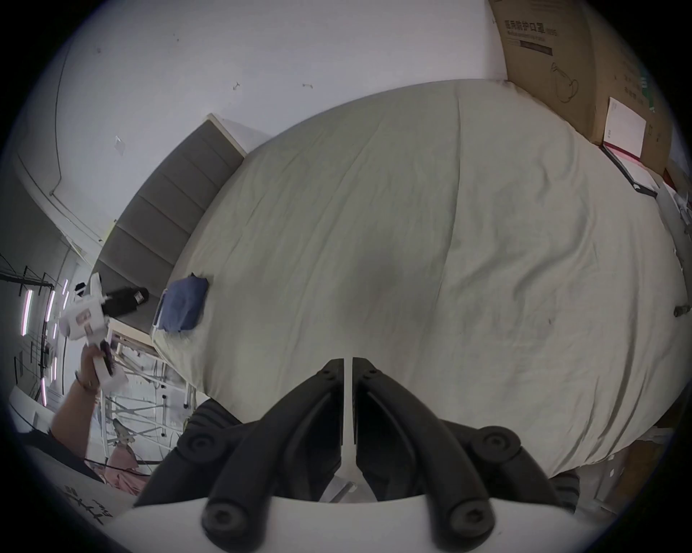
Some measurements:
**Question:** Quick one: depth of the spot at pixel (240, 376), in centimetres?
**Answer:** 27.2 centimetres

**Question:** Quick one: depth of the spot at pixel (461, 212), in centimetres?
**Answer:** 24.0 centimetres

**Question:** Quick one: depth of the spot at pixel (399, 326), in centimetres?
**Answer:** 21.3 centimetres

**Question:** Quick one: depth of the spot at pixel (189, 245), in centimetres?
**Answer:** 70.5 centimetres

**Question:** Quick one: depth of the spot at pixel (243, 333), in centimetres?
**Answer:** 30.9 centimetres

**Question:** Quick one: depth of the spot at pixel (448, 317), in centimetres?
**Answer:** 19.5 centimetres

